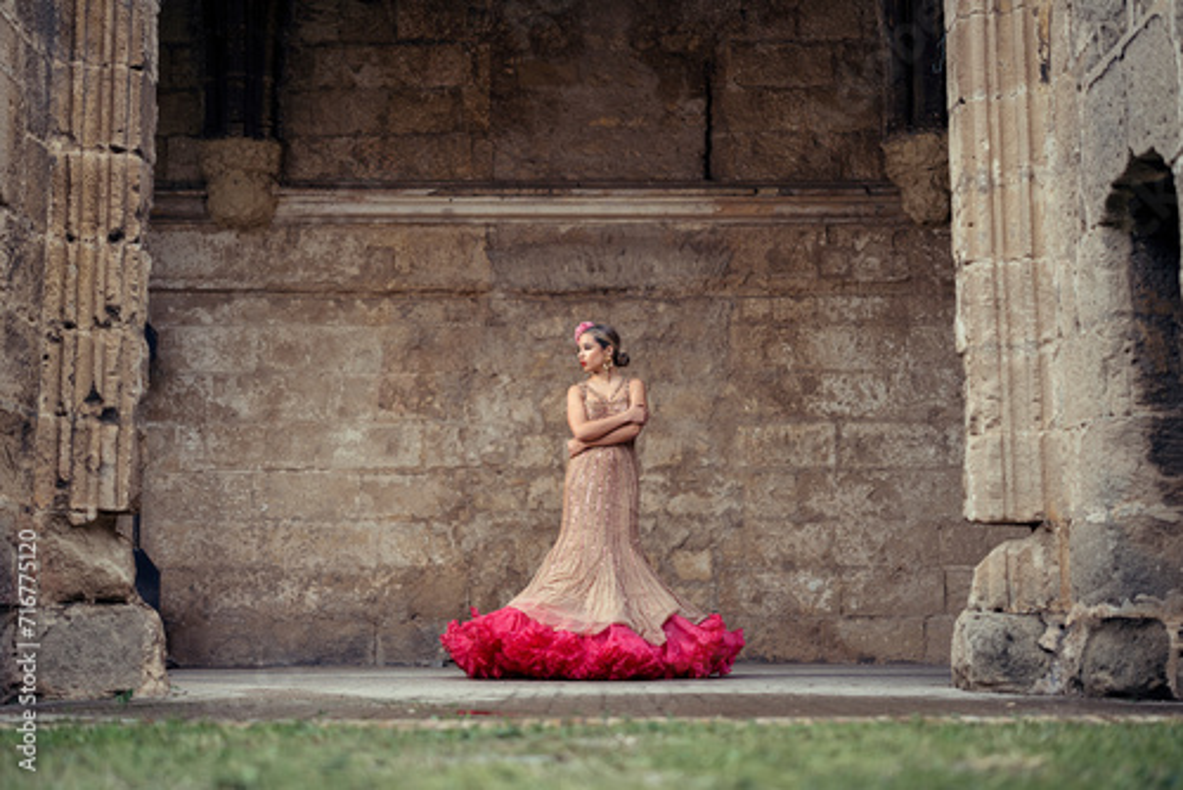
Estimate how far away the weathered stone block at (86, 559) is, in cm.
493.4
